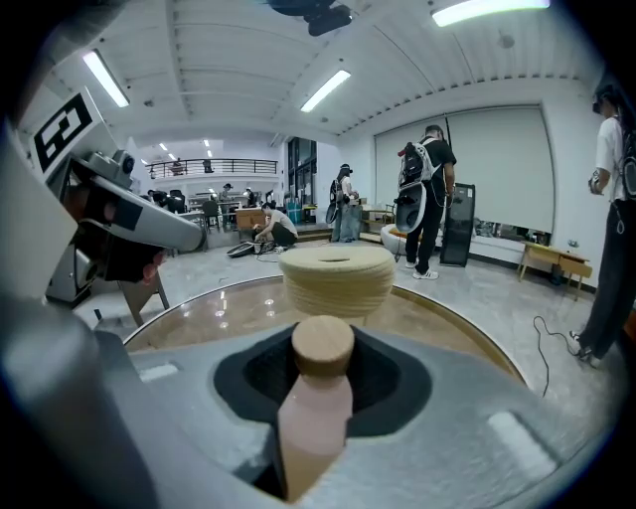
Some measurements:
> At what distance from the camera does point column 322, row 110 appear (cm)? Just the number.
265.7
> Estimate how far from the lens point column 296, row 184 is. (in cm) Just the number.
734.0
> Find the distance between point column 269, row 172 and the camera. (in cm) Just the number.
839.7
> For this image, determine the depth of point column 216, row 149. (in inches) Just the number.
254.2
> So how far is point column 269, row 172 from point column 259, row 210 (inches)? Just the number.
269.8
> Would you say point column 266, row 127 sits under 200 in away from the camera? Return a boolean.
True
